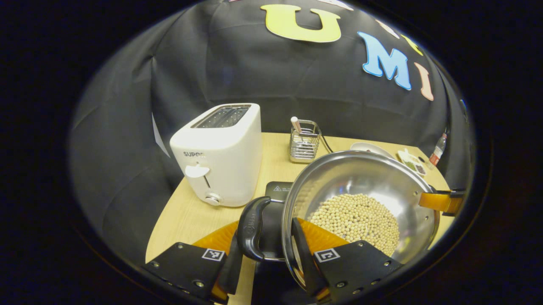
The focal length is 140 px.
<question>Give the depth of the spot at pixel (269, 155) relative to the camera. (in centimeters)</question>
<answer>43.3 cm</answer>
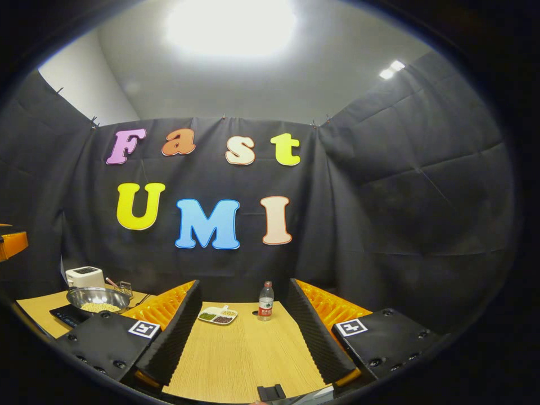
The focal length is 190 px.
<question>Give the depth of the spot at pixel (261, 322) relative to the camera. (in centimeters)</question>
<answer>62.4 cm</answer>
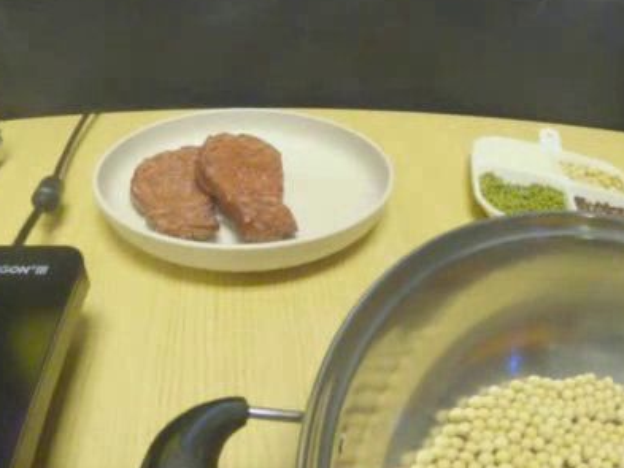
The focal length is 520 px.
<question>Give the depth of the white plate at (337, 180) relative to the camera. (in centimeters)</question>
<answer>39.1 cm</answer>
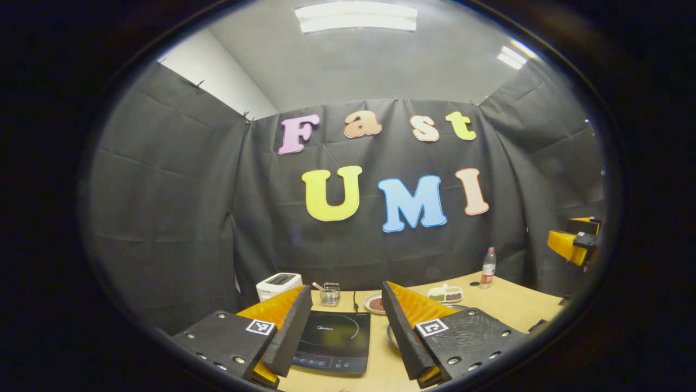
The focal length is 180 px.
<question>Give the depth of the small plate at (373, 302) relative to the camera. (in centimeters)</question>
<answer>65.0 cm</answer>
